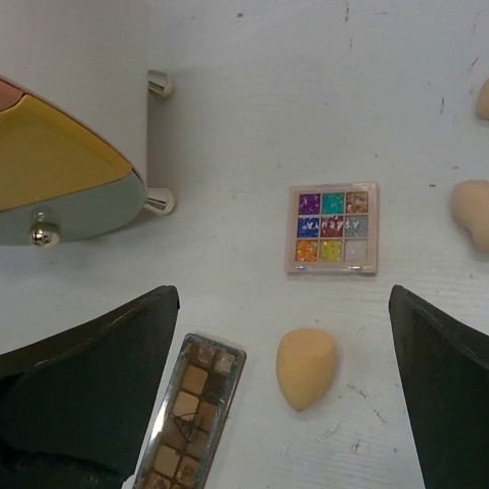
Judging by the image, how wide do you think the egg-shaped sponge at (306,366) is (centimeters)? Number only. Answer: 4.1
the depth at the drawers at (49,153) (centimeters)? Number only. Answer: 23.4
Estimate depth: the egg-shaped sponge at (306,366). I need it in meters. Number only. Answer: 0.261
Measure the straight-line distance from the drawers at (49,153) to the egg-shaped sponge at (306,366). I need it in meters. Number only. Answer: 0.203
